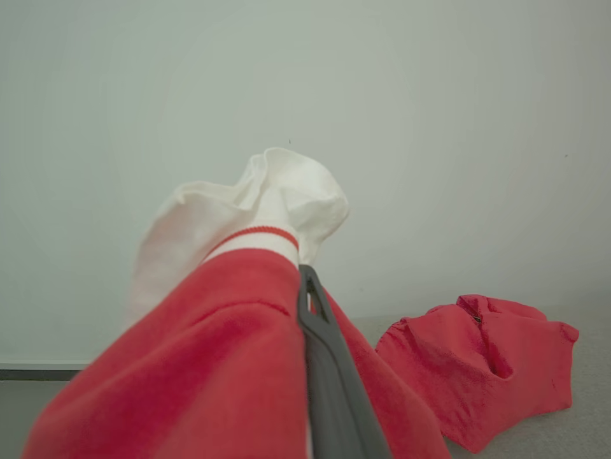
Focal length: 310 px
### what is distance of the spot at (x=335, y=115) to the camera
Maybe 58.8 cm.

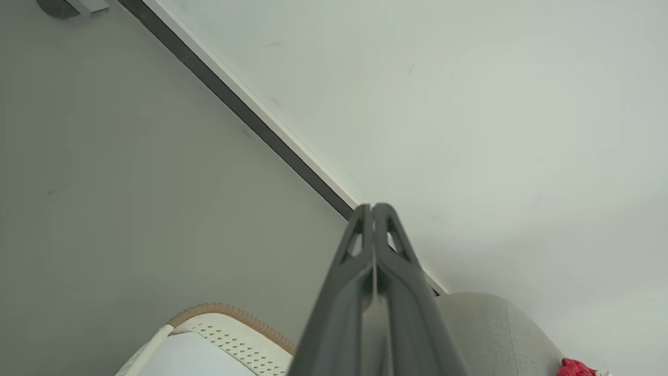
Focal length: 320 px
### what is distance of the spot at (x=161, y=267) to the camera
Maybe 50.2 cm.

